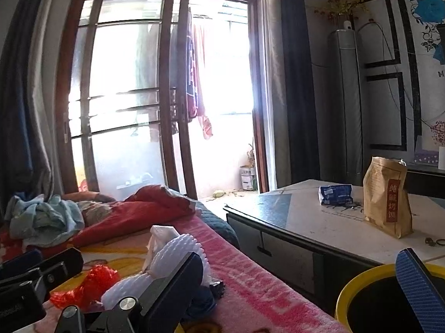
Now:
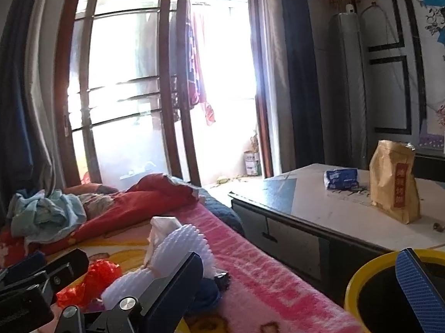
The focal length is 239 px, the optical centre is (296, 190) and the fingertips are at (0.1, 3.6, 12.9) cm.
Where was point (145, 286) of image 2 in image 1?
[144, 287]
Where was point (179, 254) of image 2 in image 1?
[177, 261]
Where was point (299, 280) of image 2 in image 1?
[291, 290]
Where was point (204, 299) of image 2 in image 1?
[199, 306]
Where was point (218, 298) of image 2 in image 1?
[212, 305]
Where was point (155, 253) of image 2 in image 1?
[154, 259]
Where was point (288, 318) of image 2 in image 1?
[280, 325]
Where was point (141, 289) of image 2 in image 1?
[140, 291]
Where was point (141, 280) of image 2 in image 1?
[141, 283]
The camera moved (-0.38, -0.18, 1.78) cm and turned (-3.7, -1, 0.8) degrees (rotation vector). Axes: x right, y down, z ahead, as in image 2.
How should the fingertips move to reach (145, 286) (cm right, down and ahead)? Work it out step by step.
Match in image 1: (144, 287)
Lens distortion: too large to triangulate
Depth by eye ≈ 18.5 cm
Right of the camera ≈ -14.8 cm
Down from the camera ≈ 9.4 cm
From the fingertips = (right, down, depth) - fingertips = (-14.8, 9.4, 18.5) - (0.1, 3.6, 12.9) = (-14.9, 5.8, 5.6) cm
Between the fingers? no
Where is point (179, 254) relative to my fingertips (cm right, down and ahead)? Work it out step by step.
Match in image 1: (177, 261)
Lens distortion: too large to triangulate
Depth by eye ≈ 22.7 cm
Right of the camera ≈ -12.6 cm
Down from the camera ≈ 6.9 cm
From the fingertips = (right, down, depth) - fingertips = (-12.6, 6.9, 22.7) - (0.1, 3.6, 12.9) = (-12.7, 3.3, 9.8) cm
Between the fingers? no
